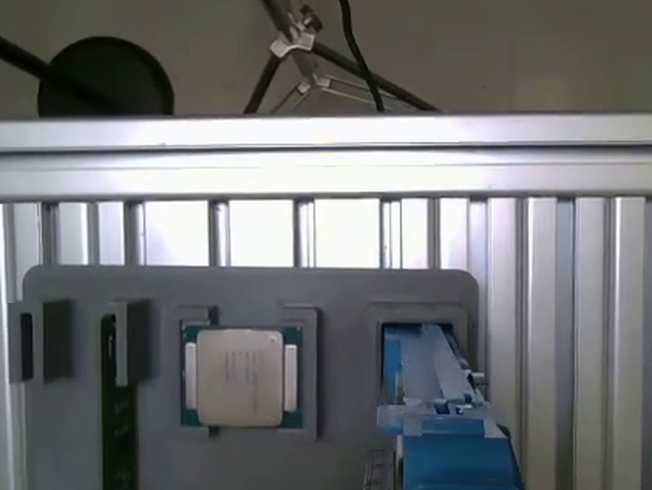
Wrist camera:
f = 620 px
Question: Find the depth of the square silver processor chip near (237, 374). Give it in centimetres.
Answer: 26.4 cm

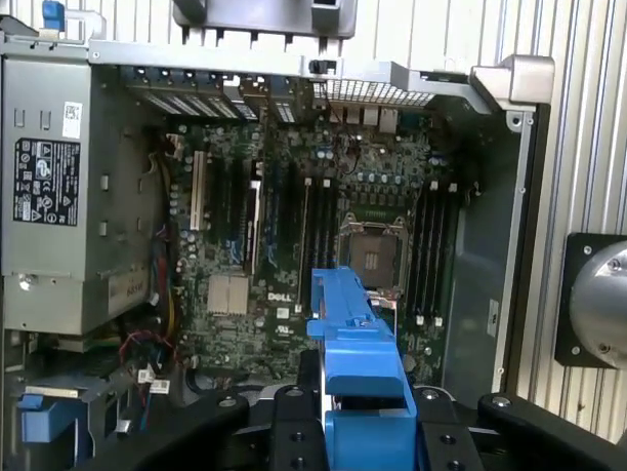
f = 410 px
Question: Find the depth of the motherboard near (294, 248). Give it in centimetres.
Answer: 46.0 cm

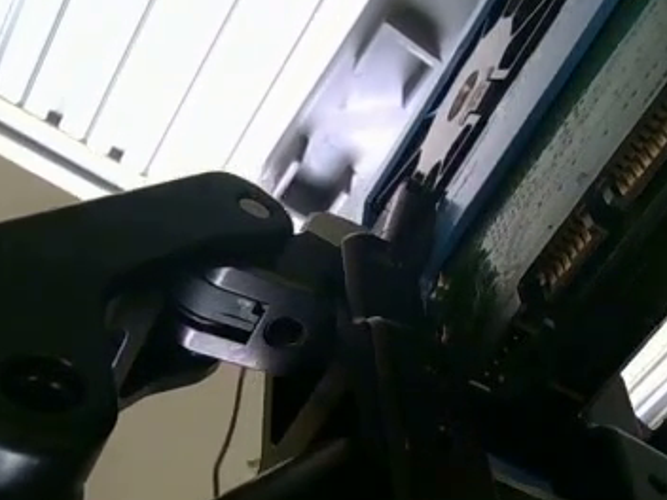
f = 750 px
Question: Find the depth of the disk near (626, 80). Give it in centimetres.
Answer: 9.9 cm

